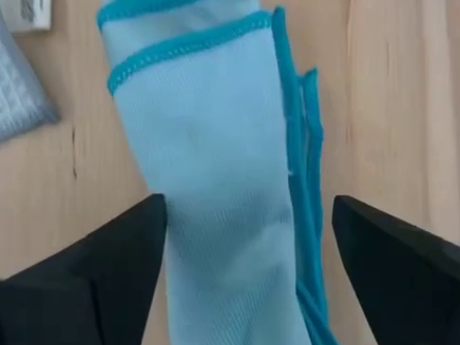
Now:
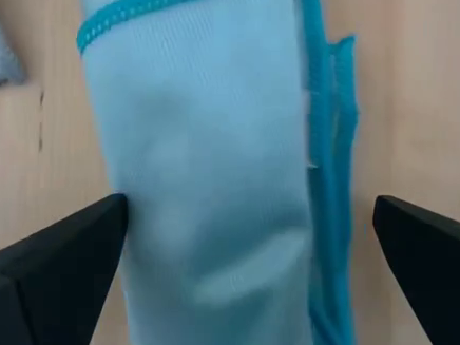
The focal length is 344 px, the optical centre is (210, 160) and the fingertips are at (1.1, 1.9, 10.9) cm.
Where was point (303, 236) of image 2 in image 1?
[286, 231]
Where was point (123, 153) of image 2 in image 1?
[154, 167]
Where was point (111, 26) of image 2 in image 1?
[139, 69]
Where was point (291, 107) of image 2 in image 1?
[276, 129]
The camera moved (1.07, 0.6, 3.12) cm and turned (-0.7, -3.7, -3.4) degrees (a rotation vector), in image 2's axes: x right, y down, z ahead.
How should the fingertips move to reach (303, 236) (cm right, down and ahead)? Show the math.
In image 1: (286, 231)
Lens distortion: small
With the camera's turn undone = (286, 231) rotated by (0.7, 3.7, 3.4) degrees = (305, 233)
Shift in y = 233 - 236 = -3 px, too small to triangulate
Depth by eye ~ 10.0 cm
Right of the camera = (x - centre x) * depth / focal length = (303 - 210) * 10.0 / 344 = 2.7 cm
Down from the camera = (y - centre y) * depth / focal length = (236 - 160) * 10.0 / 344 = 2.2 cm
From the fingertips = (right, down, depth) - fingertips = (2.7, 2.2, 10.0) - (1.1, 1.9, 10.9) = (1.6, 0.3, -0.9) cm
Between the fingers? yes
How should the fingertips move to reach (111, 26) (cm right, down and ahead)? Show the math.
In image 1: (139, 69)
Lens distortion: small
With the camera's turn undone = (139, 69) rotated by (0.7, 3.7, 3.4) degrees = (167, 62)
Shift in x = 167 - 111 = 56 px
Pixels from centre = 167 - 210 = -43 px
Depth = (focal length * move right - pixels from centre * move ahead) / shift = (344 * 1.07 - (-43) * 3.12) / 56 = (368.08 - (-134.16)) / 56 = 502.24 / 56 = 9.0 cm
Right of the camera = (x - centre x) * depth / focal length = (111 - 210) * 9.0 / 344 = -2.6 cm
Down from the camera = (y - centre y) * depth / focal length = (26 - 160) * 9.0 / 344 = -3.5 cm
From the fingertips = (right, down, depth) - fingertips = (-2.6, -3.5, 9.0) - (1.1, 1.9, 10.9) = (-3.7, -5.4, -1.9) cm
Between the fingers? no
